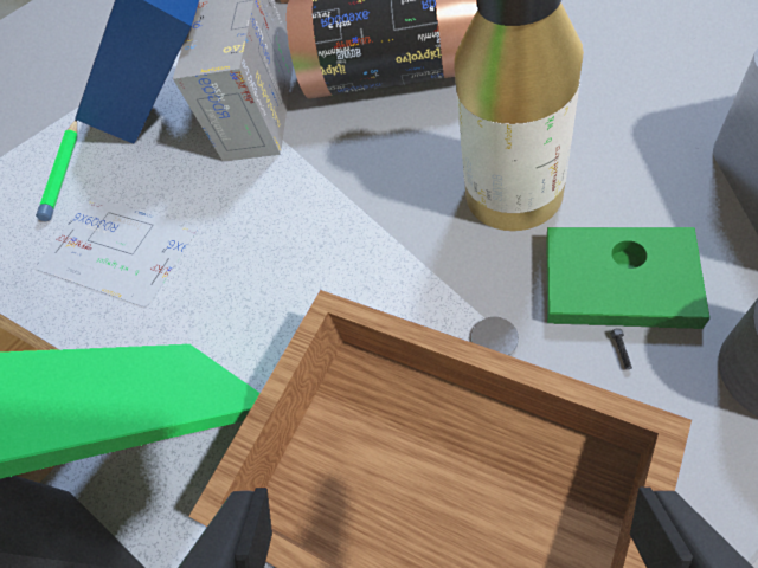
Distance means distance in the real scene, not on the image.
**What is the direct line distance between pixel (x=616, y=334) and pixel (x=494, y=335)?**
0.051 metres

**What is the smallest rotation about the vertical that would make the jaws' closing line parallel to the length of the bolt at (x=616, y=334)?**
85 degrees

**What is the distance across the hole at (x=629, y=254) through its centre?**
0.015 metres

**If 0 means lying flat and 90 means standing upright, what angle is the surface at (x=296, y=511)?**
0 degrees

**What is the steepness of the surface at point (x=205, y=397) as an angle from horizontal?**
60 degrees

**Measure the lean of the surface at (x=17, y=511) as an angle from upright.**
0 degrees

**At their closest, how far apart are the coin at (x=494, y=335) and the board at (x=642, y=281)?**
0.014 metres

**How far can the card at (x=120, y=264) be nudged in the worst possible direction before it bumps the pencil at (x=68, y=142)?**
0.013 metres

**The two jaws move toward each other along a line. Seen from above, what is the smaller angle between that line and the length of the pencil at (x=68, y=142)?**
88 degrees

